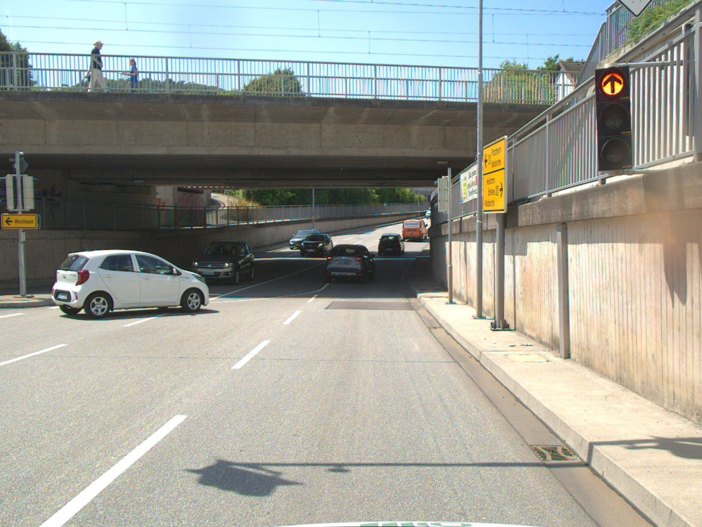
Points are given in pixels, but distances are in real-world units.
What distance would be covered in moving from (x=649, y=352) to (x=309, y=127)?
71.9 feet

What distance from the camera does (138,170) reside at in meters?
36.8

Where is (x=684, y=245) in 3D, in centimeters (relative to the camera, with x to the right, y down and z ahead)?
(290, -15, 606)

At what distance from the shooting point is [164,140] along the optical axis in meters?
26.8

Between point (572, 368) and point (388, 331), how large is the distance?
5.97 meters

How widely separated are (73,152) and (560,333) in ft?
70.4

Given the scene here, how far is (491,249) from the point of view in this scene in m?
15.5

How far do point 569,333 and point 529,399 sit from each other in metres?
2.32

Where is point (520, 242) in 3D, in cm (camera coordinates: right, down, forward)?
(306, -36, 1270)

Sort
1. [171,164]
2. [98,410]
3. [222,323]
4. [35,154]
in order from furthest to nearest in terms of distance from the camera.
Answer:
[171,164]
[35,154]
[222,323]
[98,410]

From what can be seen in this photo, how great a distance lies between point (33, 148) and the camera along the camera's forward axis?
26125 mm

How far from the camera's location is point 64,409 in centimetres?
722

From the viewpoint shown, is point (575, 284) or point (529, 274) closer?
point (575, 284)

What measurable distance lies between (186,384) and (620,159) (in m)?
5.42

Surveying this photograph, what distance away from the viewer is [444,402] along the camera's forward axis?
24.9ft

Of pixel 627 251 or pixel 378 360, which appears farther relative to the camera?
pixel 378 360

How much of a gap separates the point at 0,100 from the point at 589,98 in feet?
67.8

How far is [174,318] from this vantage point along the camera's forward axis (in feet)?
54.5

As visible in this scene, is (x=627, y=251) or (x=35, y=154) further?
(x=35, y=154)

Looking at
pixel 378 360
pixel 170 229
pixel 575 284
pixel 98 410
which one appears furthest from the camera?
pixel 170 229

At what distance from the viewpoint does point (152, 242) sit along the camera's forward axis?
3801cm

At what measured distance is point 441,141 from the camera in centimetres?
2833

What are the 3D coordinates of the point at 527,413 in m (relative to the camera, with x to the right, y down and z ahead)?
(1.78, 1.44, 7.08)
